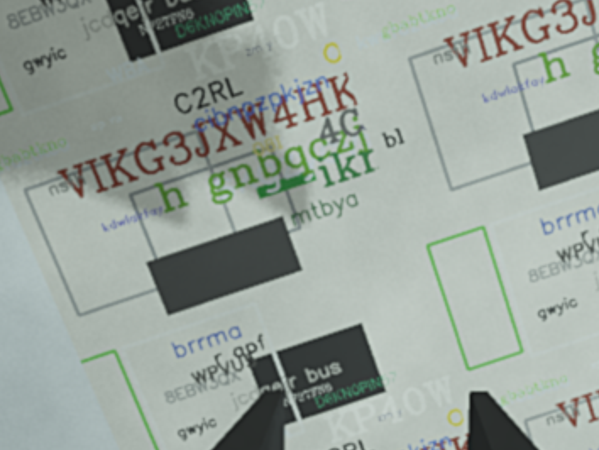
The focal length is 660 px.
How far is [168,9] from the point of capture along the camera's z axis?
0.188 metres

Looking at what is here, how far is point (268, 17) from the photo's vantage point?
0.609 feet

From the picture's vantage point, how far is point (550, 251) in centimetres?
19.0

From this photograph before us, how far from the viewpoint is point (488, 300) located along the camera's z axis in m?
0.194

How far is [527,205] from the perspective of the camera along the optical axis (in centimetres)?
18.8

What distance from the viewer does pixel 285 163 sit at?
19.2cm

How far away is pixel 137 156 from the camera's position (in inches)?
7.69

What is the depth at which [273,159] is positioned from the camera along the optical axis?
0.631 feet

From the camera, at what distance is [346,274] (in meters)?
0.196

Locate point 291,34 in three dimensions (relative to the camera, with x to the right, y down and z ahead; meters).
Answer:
(-0.002, -0.053, 0.186)
